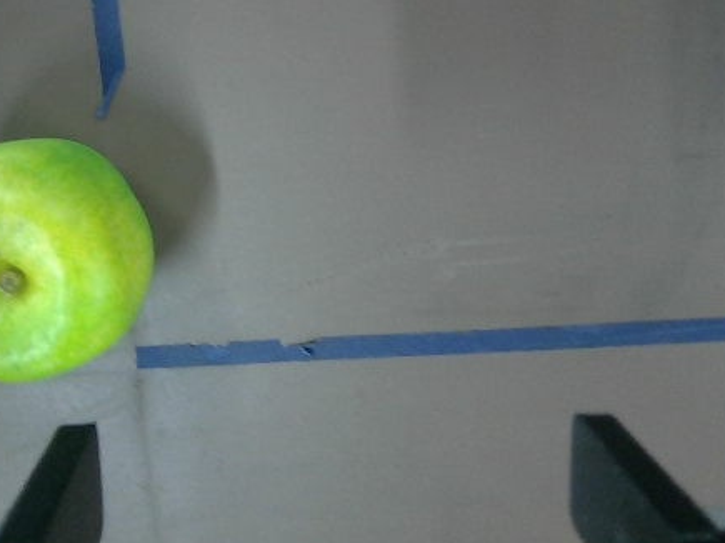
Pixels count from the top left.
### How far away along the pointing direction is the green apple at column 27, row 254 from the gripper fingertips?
0.084 m

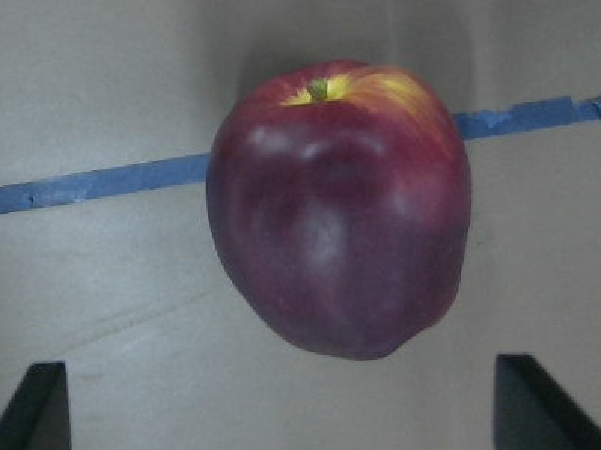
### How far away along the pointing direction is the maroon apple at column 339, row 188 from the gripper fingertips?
0.023 m

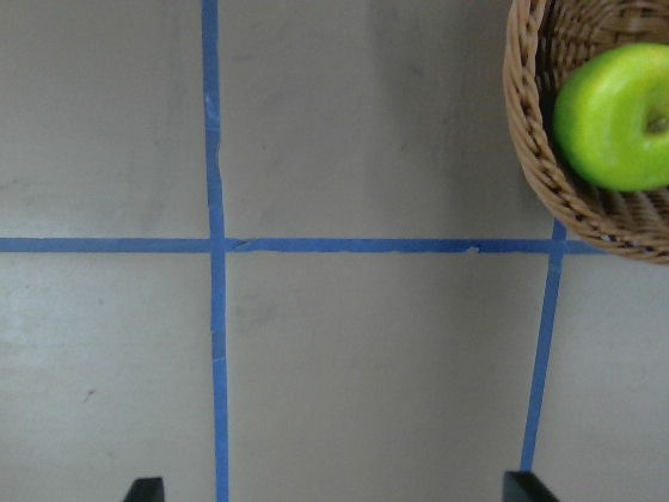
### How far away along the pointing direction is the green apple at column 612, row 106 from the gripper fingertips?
0.152 m

